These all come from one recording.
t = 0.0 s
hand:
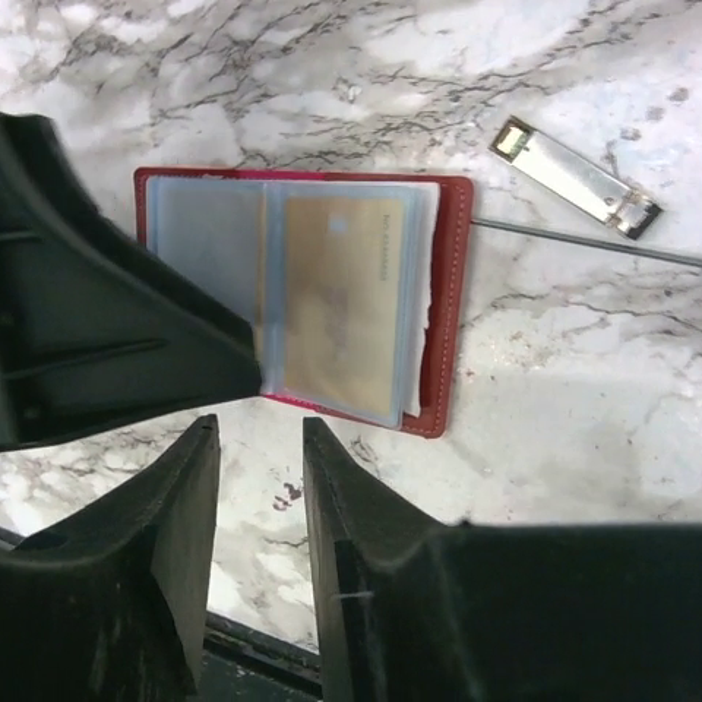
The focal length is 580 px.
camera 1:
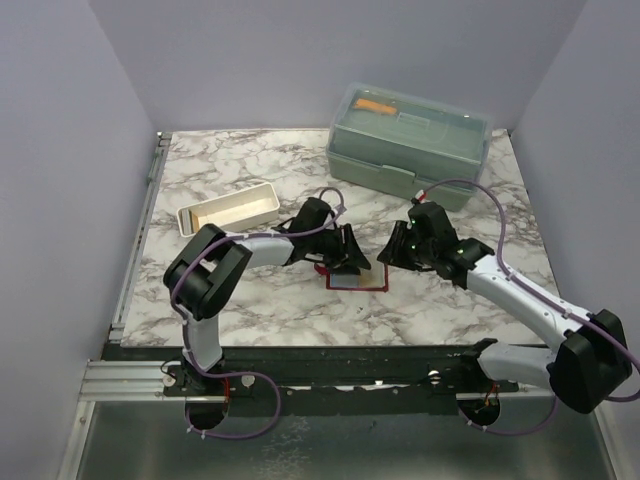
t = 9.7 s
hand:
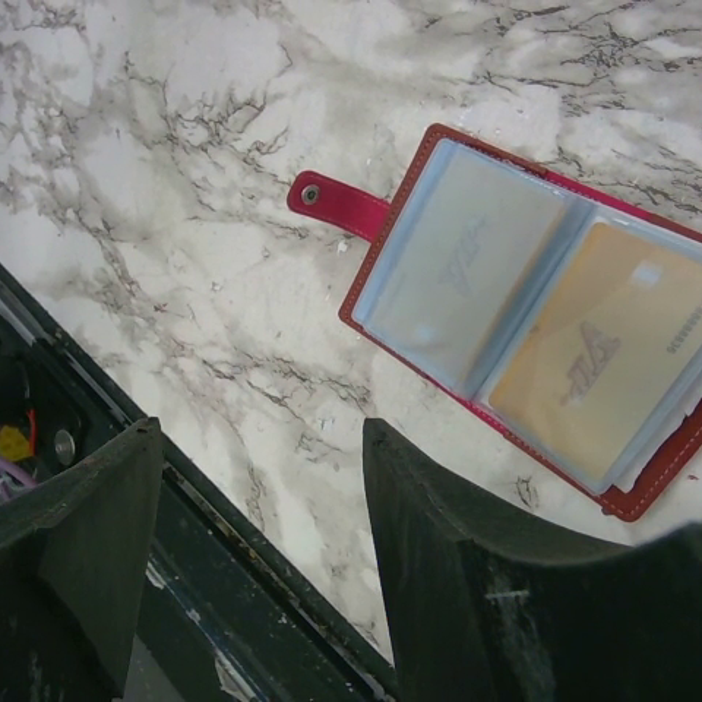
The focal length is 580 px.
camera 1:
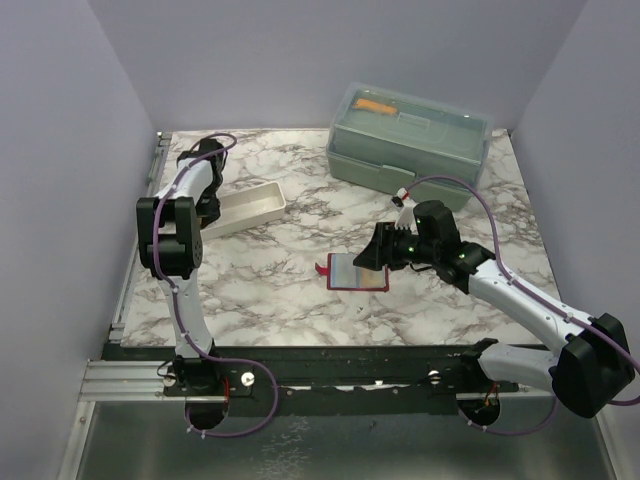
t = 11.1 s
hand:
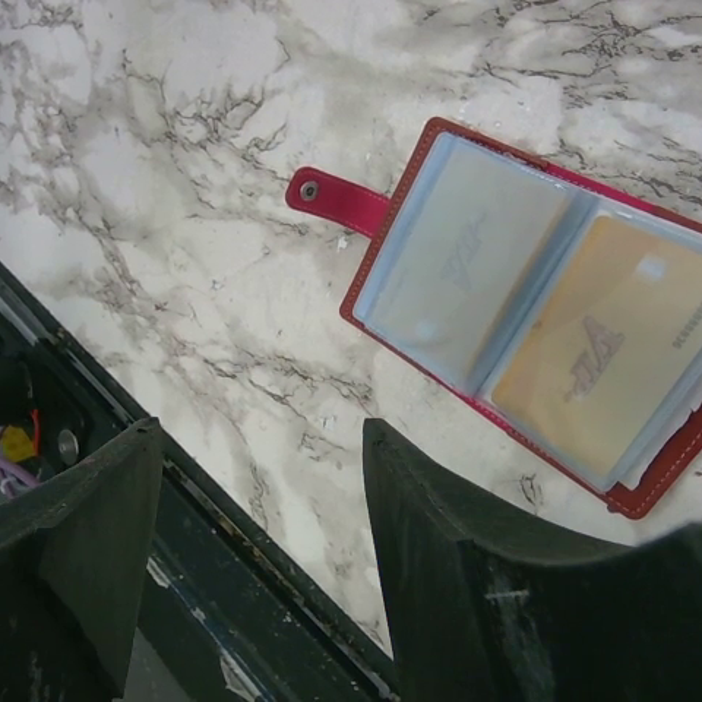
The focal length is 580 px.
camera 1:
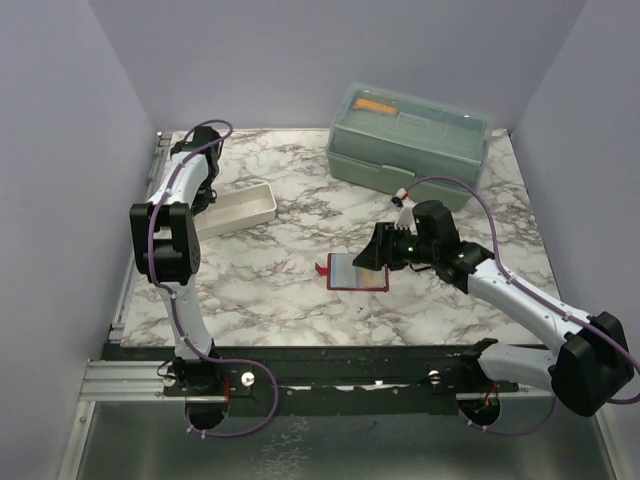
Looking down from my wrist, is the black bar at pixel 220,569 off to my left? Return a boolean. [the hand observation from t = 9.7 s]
True
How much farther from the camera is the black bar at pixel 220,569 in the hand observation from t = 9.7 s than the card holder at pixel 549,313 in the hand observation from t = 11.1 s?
6 inches.
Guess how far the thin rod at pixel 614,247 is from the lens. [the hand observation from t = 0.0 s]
8 inches.
